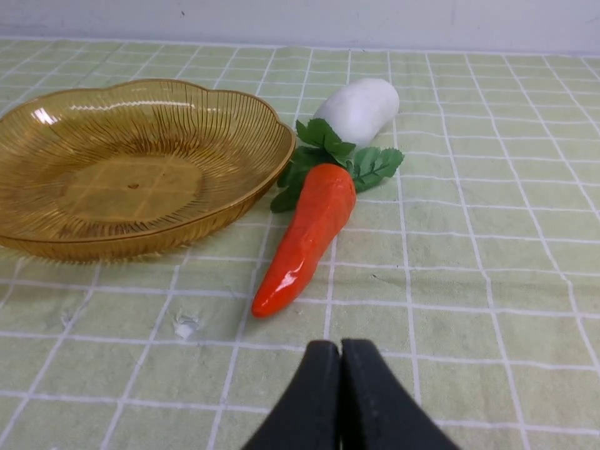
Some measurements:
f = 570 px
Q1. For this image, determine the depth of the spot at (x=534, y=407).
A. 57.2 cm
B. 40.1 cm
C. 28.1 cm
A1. C

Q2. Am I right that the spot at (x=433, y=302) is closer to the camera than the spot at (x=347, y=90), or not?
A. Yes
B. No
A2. A

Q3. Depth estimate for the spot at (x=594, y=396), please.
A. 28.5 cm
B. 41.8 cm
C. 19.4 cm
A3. A

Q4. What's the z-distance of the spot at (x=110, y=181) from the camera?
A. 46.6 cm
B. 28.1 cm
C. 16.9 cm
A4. A

